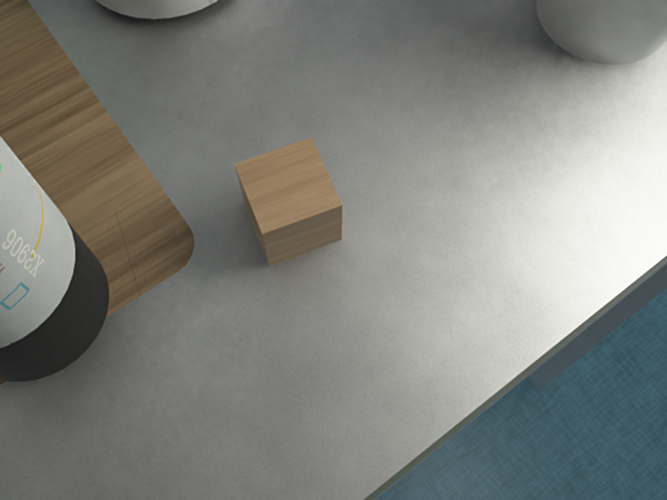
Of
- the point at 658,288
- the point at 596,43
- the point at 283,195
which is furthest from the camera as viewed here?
the point at 658,288

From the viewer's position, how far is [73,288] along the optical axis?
24.0cm

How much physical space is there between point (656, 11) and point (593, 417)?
3.221 ft

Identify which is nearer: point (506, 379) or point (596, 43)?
point (506, 379)

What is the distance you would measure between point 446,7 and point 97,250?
19.0 centimetres

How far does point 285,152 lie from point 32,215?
9.5cm

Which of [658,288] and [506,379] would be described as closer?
[506,379]

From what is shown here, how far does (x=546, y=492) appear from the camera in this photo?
3.606 feet

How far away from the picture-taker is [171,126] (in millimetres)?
307

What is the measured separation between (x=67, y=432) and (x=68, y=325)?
0.041 m

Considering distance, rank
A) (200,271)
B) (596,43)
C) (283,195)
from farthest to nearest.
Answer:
(596,43), (200,271), (283,195)

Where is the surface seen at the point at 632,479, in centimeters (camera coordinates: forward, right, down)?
(110.7, 46.2, 35.5)

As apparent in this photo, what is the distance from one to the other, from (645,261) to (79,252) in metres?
0.213

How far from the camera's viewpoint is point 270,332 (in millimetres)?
271

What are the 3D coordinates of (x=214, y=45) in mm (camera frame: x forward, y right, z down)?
(323, -54, -92)

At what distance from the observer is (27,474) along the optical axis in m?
0.251

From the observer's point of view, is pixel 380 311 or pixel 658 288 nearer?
pixel 380 311

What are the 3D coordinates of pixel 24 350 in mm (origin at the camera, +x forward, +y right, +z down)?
(236, -102, 33)

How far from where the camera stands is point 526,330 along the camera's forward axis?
271mm

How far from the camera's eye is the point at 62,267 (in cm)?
22.9

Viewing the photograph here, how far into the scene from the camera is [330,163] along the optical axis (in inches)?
11.78

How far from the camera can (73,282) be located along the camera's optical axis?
0.239m

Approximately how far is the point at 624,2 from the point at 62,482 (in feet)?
0.895
